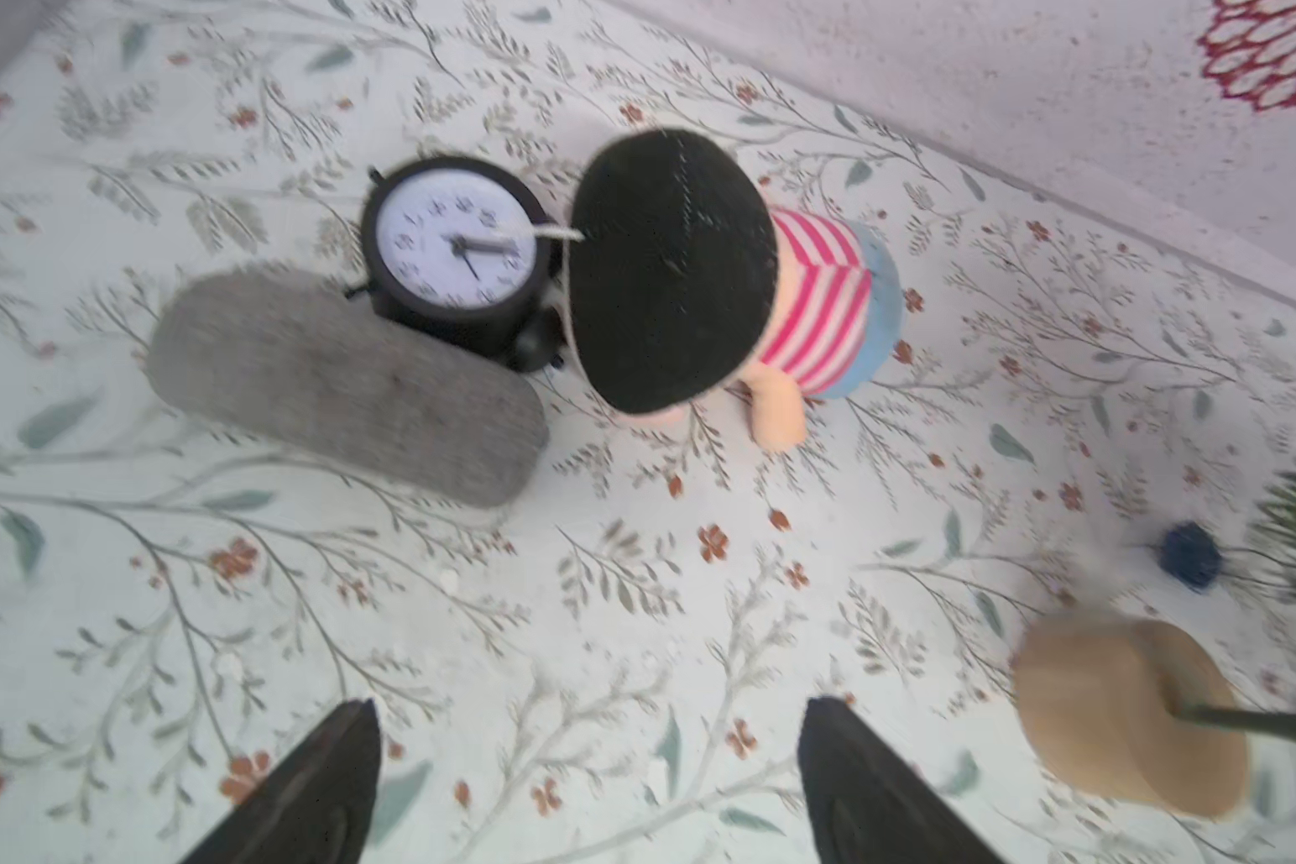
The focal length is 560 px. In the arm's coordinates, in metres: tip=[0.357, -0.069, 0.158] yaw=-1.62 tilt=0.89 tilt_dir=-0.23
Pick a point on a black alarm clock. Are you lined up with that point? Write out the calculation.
Black alarm clock: at (462, 262)
Where the gripper would land, going straight down: (527, 690)
Error right in the picture: about -0.040 m
Error up in the picture: about 0.168 m
Picture right, in the arm's axes = (cos(yaw), sin(yaw)) = (cos(-1.62), sin(-1.62)) = (-0.049, -0.999)
Picture up, in the arm's axes = (-sin(yaw), cos(yaw)) = (0.999, -0.049)
Move = error right * picture right + error up * picture up = -0.040 * (-0.049, -0.999) + 0.168 * (0.999, -0.049) = (0.170, 0.032) m
Goal = tip + move = (0.357, -0.069) + (0.170, 0.032) = (0.527, -0.037) m
Distance to move = sqrt(0.170^2 + 0.032^2) = 0.173 m
Lined up (within 0.02 m)? 0.173 >= 0.02, so no
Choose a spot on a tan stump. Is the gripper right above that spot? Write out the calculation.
Tan stump: at (1105, 675)
Where the gripper would land, going straight down: (527, 690)
Error right in the picture: about 0.248 m
Error up in the picture: about 0.003 m
Picture right, in the arm's axes = (cos(yaw), sin(yaw)) = (cos(-1.62), sin(-1.62)) = (-0.049, -0.999)
Picture up, in the arm's axes = (-sin(yaw), cos(yaw)) = (0.999, -0.049)
Move = error right * picture right + error up * picture up = 0.248 * (-0.049, -0.999) + 0.003 * (0.999, -0.049) = (-0.009, -0.248) m
Goal = tip + move = (0.357, -0.069) + (-0.009, -0.248) = (0.348, -0.317) m
Distance to move = sqrt((-0.009)^2 + (-0.248)^2) = 0.248 m
Lined up (within 0.02 m)? 0.248 >= 0.02, so no
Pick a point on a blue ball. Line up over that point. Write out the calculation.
Blue ball: at (1189, 552)
Where the gripper would land, going straight down: (527, 690)
Error right in the picture: about 0.373 m
Error up in the picture: about 0.060 m
Picture right, in the arm's axes = (cos(yaw), sin(yaw)) = (cos(-1.62), sin(-1.62)) = (-0.049, -0.999)
Picture up, in the arm's axes = (-sin(yaw), cos(yaw)) = (0.999, -0.049)
Move = error right * picture right + error up * picture up = 0.373 * (-0.049, -0.999) + 0.060 * (0.999, -0.049) = (0.042, -0.376) m
Goal = tip + move = (0.357, -0.069) + (0.042, -0.376) = (0.399, -0.445) m
Distance to move = sqrt(0.042^2 + (-0.376)^2) = 0.378 m
Already lined up (within 0.02 m)? 0.378 >= 0.02, so no
